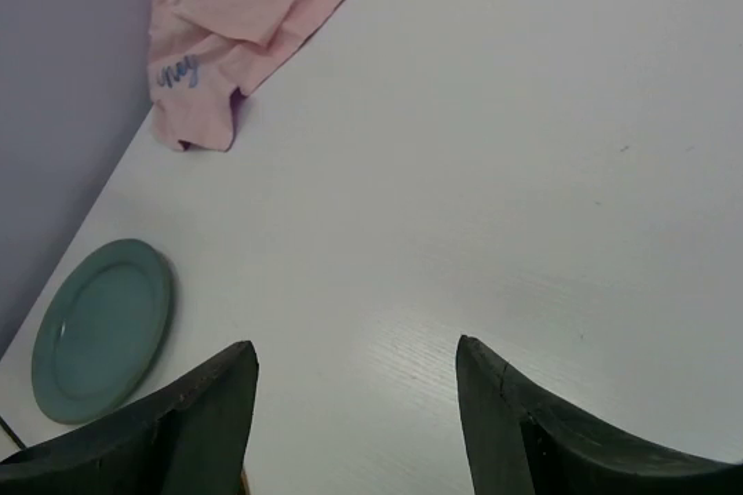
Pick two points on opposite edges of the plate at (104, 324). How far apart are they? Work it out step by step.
Actual span ≈ 21.7 cm
Opposite edges: (57, 421), (145, 245)
Span in pixels = sqrt((145 - 57)^2 + (421 - 245)^2) = 197 px
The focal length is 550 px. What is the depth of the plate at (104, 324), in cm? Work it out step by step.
Depth = focal length * actual span / span in pixels = 550 * 21.7 / 197 = 60.6 cm
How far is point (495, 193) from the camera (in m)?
0.455
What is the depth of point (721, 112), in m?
0.395
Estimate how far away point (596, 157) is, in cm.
42.6
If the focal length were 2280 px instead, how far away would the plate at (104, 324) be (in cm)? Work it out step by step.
Depth = focal length * actual span / span in pixels = 2280 * 21.7 / 197 = 251.1 cm
